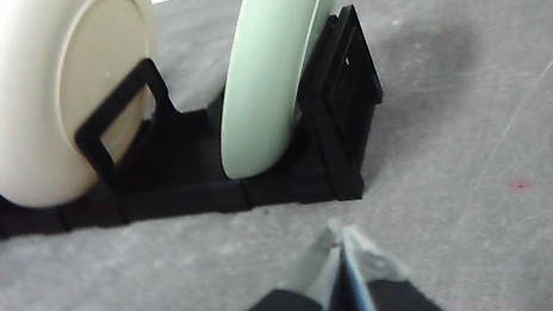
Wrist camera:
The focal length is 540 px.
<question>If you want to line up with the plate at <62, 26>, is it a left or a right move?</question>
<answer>left</answer>
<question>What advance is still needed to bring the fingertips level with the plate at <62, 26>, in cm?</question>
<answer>~20.3 centimetres</answer>
